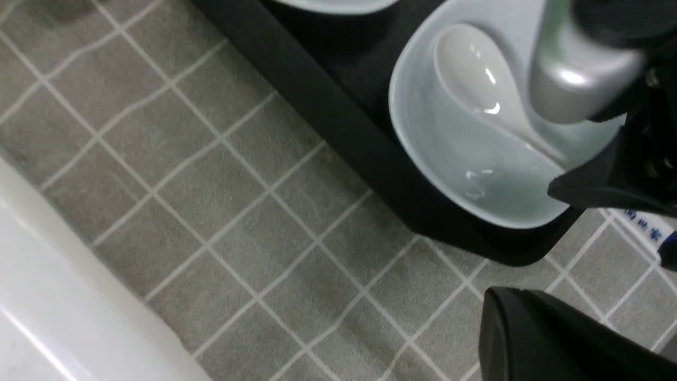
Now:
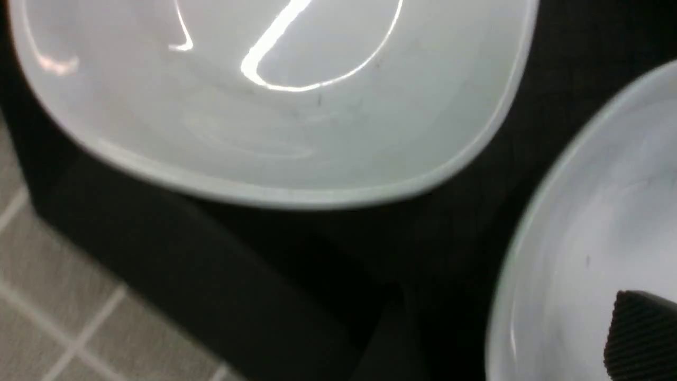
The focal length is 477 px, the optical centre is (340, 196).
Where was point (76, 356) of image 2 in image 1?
[172, 85]
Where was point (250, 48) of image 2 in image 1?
out of view
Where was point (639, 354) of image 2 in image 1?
on the gripper
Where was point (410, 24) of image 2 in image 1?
out of view
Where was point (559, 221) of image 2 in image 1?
[433, 45]
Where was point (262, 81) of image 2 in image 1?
out of view
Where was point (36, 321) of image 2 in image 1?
[153, 62]
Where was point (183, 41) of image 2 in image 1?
out of view
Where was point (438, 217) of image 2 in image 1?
[375, 51]
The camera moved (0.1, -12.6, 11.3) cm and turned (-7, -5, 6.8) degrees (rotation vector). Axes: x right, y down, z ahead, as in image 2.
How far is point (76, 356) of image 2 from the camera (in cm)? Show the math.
Match in image 1: (172, 85)
Lens distortion: small
Without the rotation = (172, 85) rotated by (7, 5, -6.8) degrees = (197, 44)
Shift in y = 44 − 356 = -312 px
Pixels from centre = 44 − 196 = -152 px
Depth = (focal length × move down − pixels from centre × move ahead) ÷ shift = (477 × (-12.6) − (-152) × 11.3) ÷ (-312) = (-6010.2 − (-1717.6)) ÷ (-312) = -4292.6 ÷ (-312) = 13.8 cm
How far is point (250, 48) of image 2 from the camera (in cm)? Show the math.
Match in image 1: out of view, so can't triangulate
Depth by eye ≈ 13.5 cm
